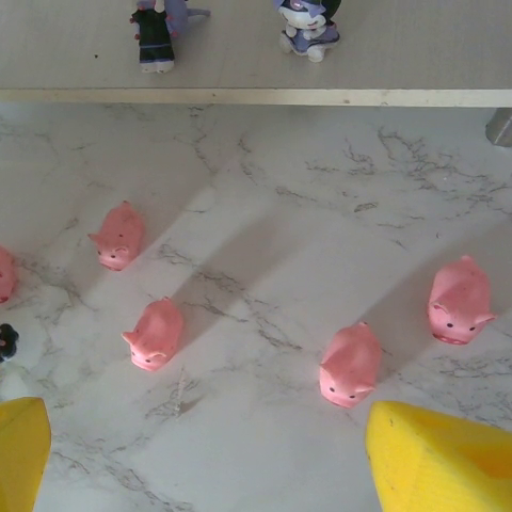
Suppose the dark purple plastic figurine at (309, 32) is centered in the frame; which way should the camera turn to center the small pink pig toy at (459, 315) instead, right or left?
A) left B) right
B
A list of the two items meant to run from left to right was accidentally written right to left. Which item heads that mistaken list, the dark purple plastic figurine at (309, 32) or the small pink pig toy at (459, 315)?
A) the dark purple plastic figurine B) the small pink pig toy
B
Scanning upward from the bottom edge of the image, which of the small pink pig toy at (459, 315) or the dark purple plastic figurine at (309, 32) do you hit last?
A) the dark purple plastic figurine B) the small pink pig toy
A
